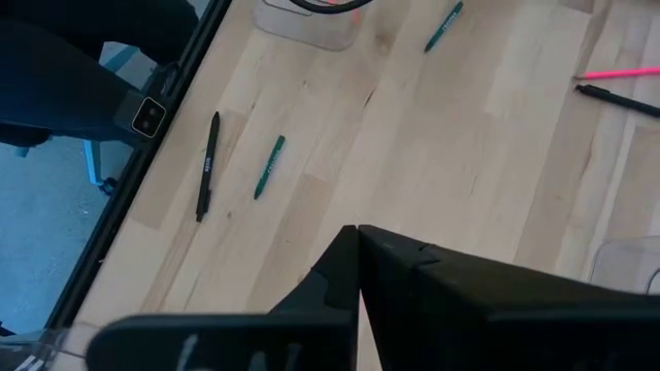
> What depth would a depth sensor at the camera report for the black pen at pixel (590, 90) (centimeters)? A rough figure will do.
about 44 cm
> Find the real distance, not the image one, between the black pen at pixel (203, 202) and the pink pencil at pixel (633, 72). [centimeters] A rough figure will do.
about 59 cm
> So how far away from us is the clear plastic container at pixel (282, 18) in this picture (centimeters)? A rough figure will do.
about 47 cm
